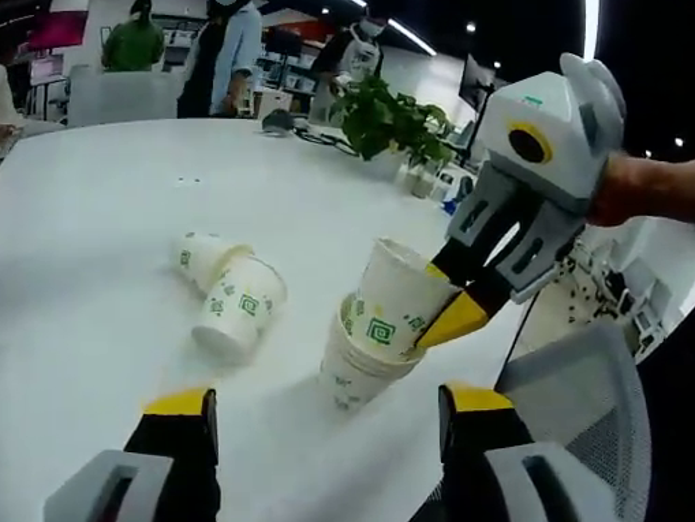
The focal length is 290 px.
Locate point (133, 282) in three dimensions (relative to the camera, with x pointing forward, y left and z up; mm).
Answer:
(263, 243, -26)

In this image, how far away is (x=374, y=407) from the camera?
25.5cm

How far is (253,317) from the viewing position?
0.235m

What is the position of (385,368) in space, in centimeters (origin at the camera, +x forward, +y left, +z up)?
(18.4, -2.6, -7.2)

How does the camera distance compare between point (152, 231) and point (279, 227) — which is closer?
point (152, 231)

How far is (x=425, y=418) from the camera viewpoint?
0.260 metres

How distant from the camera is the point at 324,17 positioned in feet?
14.644

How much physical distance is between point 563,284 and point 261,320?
4.503 meters

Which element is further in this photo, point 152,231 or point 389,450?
point 152,231

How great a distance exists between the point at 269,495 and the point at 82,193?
1.780 ft

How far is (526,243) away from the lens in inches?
6.02

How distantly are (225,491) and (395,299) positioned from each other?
0.615 ft

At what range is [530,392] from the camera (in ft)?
0.999

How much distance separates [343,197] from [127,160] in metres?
0.519

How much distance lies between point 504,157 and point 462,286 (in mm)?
87

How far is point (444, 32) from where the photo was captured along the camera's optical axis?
3.925 m

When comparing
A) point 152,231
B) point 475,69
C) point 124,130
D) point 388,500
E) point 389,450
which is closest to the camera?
point 388,500

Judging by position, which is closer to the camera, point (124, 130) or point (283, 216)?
point (283, 216)

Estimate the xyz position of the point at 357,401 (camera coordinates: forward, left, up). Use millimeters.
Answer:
(218, -9, -115)

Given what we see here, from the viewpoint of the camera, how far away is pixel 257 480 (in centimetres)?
16.5

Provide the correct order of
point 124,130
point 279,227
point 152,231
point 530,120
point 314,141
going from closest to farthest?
1. point 530,120
2. point 152,231
3. point 279,227
4. point 124,130
5. point 314,141

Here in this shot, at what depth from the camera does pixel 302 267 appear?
394mm

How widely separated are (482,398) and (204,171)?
628mm
